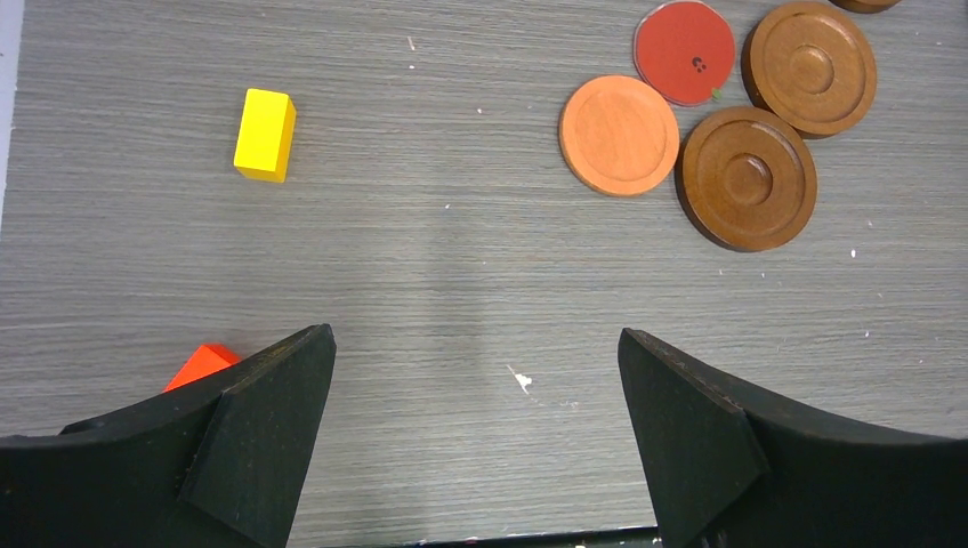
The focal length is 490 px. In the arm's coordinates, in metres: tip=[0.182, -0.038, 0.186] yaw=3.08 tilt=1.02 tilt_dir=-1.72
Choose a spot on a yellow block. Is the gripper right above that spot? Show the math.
Yellow block: at (264, 145)
Spot straight below the gripper: (439, 339)
Error right in the picture ≈ -0.109 m
Error up in the picture ≈ 0.116 m
Picture right, in the arm's axes = (cos(yaw), sin(yaw)) = (cos(3.08), sin(3.08)) = (-0.998, 0.062)
Picture up, in the arm's axes = (-sin(yaw), cos(yaw)) = (-0.062, -0.998)
Move = error right × picture right + error up × picture up = -0.109 × (-0.998, 0.062) + 0.116 × (-0.062, -0.998) = (0.102, -0.123) m
Target = tip + move = (0.182, -0.038) + (0.102, -0.123) = (0.284, -0.161) m
Distance to move = √(0.102² + (-0.123)²) = 0.160 m
Lined up (within 0.02 m)? 0.160 ≥ 0.02, so no
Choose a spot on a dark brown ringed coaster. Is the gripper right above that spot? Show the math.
Dark brown ringed coaster: at (748, 170)
Spot straight below the gripper: (439, 339)
Error right in the picture ≈ 0.228 m
Error up in the picture ≈ 0.125 m
Picture right, in the arm's axes = (cos(yaw), sin(yaw)) = (cos(3.08), sin(3.08)) = (-0.998, 0.062)
Picture up, in the arm's axes = (-sin(yaw), cos(yaw)) = (-0.062, -0.998)
Move = error right × picture right + error up × picture up = 0.228 × (-0.998, 0.062) + 0.125 × (-0.062, -0.998) = (-0.235, -0.111) m
Target = tip + move = (0.182, -0.038) + (-0.235, -0.111) = (-0.053, -0.149) m
Distance to move = √((-0.235)² + (-0.111)²) = 0.260 m
Lined up (within 0.02 m)? 0.260 ≥ 0.02, so no
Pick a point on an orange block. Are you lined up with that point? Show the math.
Orange block: at (212, 356)
Spot straight below the gripper: (439, 339)
Error right in the picture ≈ -0.131 m
Error up in the picture ≈ -0.010 m
Picture right, in the arm's axes = (cos(yaw), sin(yaw)) = (cos(3.08), sin(3.08)) = (-0.998, 0.062)
Picture up, in the arm's axes = (-sin(yaw), cos(yaw)) = (-0.062, -0.998)
Move = error right × picture right + error up × picture up = -0.131 × (-0.998, 0.062) + (-0.010) × (-0.062, -0.998) = (0.131, 0.002) m
Target = tip + move = (0.182, -0.038) + (0.131, 0.002) = (0.313, -0.036) m
Distance to move = √(0.131² + 0.002²) = 0.131 m
Lined up (within 0.02 m)? 0.131 ≥ 0.02, so no
